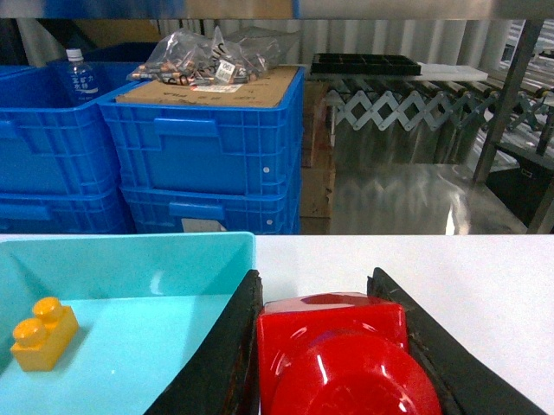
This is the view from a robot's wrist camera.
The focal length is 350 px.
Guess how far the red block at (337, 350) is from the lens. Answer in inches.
2.5 inches

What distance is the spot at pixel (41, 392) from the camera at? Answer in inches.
14.2 inches

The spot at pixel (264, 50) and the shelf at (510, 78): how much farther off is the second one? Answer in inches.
12.7 inches

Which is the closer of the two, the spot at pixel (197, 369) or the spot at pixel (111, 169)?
the spot at pixel (197, 369)

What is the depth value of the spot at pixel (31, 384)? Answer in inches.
14.6 inches

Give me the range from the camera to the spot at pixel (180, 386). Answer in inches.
2.4 inches

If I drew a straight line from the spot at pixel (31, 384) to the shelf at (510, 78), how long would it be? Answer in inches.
55.7 inches

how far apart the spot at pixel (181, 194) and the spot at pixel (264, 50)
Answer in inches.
16.2 inches

